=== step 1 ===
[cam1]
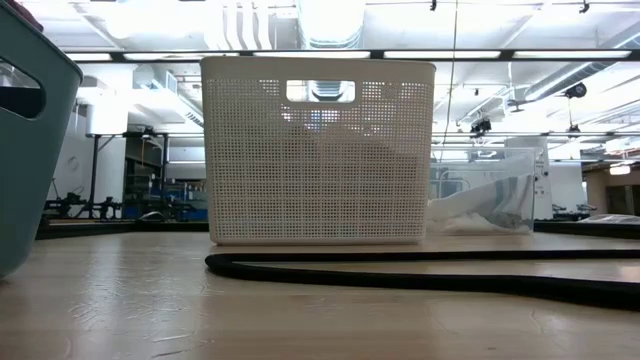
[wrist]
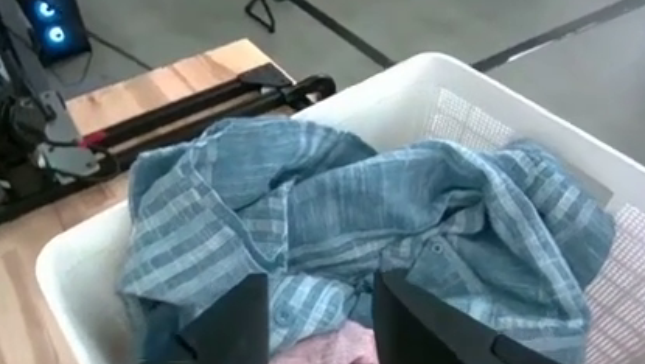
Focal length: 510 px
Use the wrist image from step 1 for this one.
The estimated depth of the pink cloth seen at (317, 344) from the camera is 33.4 centimetres.
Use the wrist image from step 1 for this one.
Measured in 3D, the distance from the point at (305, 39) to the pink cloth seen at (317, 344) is 225.2 centimetres.
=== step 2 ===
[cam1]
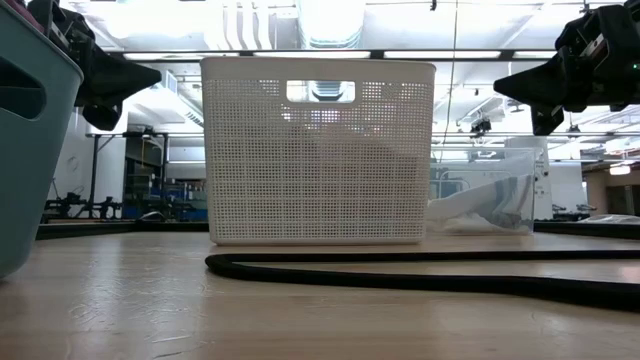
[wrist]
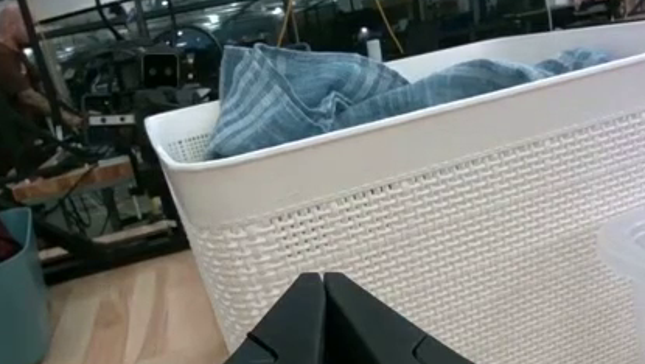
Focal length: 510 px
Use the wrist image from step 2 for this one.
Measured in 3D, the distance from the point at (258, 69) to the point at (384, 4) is 454.7 centimetres.
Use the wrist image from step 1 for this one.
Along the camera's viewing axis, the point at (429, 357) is 7.8 centimetres out.
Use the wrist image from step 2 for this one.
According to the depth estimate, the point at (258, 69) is 42.3 centimetres from the camera.
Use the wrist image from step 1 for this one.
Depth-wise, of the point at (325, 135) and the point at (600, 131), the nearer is the point at (325, 135).
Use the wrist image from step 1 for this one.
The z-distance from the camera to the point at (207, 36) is 239.4 centimetres.
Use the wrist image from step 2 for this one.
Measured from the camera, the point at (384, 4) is 467.6 centimetres away.
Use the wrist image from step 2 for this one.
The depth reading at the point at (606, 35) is 42.8 centimetres.
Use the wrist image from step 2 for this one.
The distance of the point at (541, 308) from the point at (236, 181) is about 16.3 centimetres.
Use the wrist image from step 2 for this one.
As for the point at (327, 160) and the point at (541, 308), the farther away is the point at (541, 308).
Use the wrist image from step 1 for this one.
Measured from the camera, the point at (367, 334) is 34.5 centimetres away.
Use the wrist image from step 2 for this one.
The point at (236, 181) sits 18.3 centimetres from the camera.
